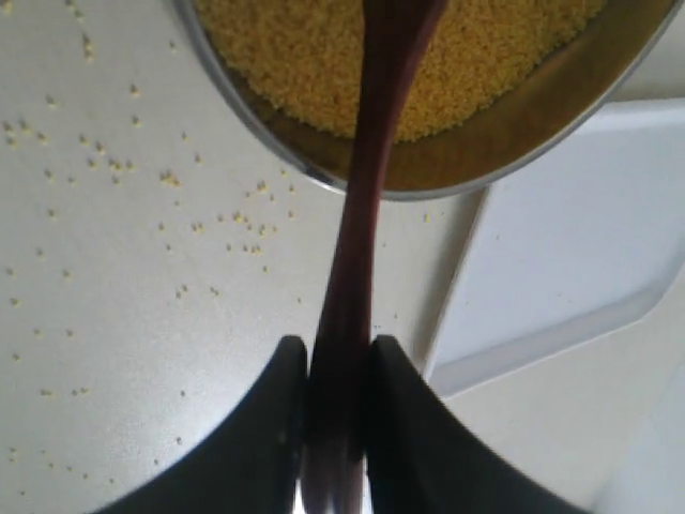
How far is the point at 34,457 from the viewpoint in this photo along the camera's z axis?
0.670 ft

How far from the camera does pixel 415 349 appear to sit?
30.5cm

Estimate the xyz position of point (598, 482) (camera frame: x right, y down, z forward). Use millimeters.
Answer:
(386, 370, 796)

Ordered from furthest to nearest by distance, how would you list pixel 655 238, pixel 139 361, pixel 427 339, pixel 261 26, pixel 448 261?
pixel 655 238 → pixel 427 339 → pixel 448 261 → pixel 139 361 → pixel 261 26

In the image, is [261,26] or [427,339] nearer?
[261,26]

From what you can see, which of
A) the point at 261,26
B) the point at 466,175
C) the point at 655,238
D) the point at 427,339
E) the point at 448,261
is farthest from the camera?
the point at 655,238

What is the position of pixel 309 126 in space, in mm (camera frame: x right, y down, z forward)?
(-8, -27, 130)

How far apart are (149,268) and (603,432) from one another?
635 mm

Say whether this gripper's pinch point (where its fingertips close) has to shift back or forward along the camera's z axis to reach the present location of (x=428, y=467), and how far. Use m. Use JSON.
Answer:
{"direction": "back", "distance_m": 0.051}

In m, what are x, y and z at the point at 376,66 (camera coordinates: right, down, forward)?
(0.007, -0.034, 0.106)

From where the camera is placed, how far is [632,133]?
289mm

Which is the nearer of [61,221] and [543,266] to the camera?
[61,221]

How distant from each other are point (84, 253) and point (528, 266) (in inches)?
9.57

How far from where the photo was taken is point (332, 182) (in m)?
0.115

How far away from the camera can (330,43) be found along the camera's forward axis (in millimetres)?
120

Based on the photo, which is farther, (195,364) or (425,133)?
(195,364)

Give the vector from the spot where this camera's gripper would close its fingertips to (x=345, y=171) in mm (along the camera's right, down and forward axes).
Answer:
(2, -46, 2)

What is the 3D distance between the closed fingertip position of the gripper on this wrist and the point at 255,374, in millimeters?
134

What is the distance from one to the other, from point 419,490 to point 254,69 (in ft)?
0.289

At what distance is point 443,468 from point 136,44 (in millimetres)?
128

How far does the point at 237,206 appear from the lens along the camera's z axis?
18.6 centimetres

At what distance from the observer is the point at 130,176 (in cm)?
16.1

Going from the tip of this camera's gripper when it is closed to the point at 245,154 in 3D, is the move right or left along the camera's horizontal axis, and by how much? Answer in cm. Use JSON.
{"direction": "left", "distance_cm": 3.1}

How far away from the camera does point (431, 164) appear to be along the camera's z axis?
142 millimetres

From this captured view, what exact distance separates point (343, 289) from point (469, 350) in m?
0.256

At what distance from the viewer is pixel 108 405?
0.208 metres

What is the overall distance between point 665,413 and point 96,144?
768 millimetres
